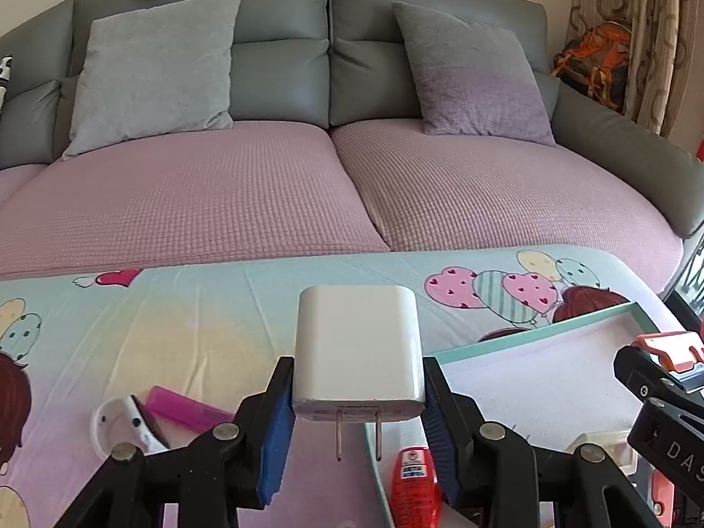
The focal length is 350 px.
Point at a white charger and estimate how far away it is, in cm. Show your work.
Position in the image: (357, 354)
Edge pixels: (294, 373), (423, 373)
Size in the image = 423 - 294 = 129 px
Actual size ≈ 3.9 cm
Depth = focal length × actual size / size in the image = 350 × 3.9 / 129 = 10.6 cm
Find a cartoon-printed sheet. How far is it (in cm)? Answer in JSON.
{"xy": [87, 342], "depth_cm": 22.5}
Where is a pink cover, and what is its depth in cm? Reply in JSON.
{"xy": [429, 191], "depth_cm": 48.5}
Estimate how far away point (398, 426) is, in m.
0.205
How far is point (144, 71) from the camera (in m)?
0.537
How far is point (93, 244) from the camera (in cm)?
33.7
